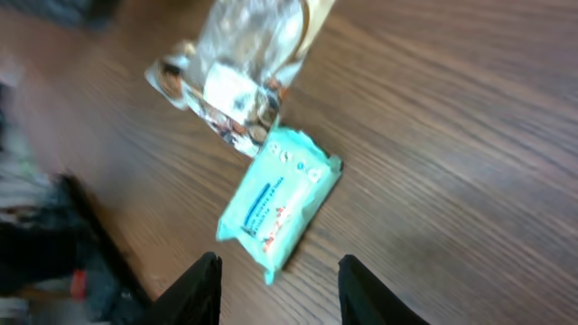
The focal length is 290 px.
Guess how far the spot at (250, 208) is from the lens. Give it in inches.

9.9 inches or so.

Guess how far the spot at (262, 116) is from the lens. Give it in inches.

11.0 inches or so.

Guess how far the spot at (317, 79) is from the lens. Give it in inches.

10.5 inches or so.

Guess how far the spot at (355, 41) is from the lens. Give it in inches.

9.9 inches or so.

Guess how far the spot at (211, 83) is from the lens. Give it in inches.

11.3 inches or so.

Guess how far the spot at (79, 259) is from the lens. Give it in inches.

15.2 inches or so.

